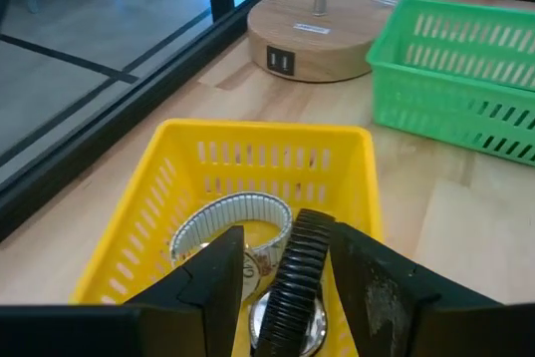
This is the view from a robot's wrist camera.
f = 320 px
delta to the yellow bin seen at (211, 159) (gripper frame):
Left 3.9 centimeters, up 0.3 centimeters, forward 8.3 centimeters.
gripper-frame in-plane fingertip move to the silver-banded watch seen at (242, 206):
Left 2.1 centimeters, down 2.3 centimeters.
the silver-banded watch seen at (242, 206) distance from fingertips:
8.1 centimeters.
